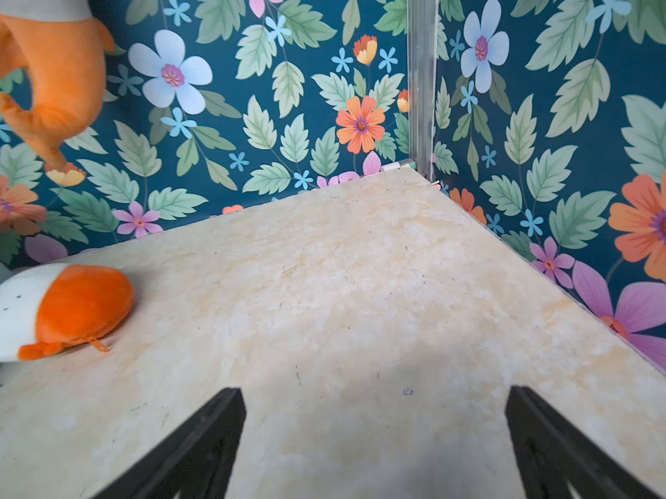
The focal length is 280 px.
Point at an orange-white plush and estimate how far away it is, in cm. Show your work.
Position in the image: (59, 305)
Edges: (47, 264), (57, 352)
Span in pixels = √((57 - 47)² + (352 - 264)²) = 89 px
Real span ≈ 7.6 cm
Distance = focal length × real span / span in pixels = 280 × 7.6 / 89 = 23.9 cm
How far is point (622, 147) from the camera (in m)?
0.234
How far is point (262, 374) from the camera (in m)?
0.229
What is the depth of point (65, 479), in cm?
18.6
